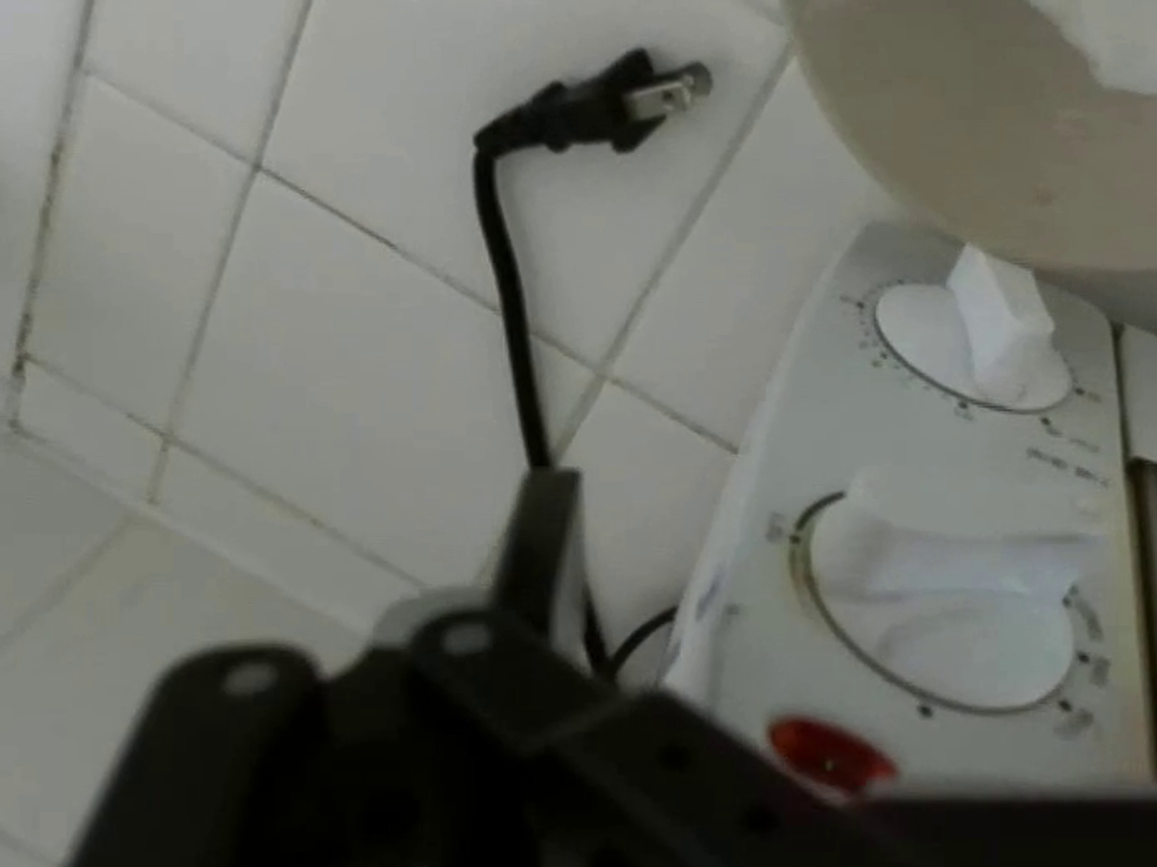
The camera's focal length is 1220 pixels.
How wide do my fingers need to spread to hold the white knob located at (971, 328) in mm? Digits only.
Answer:
25
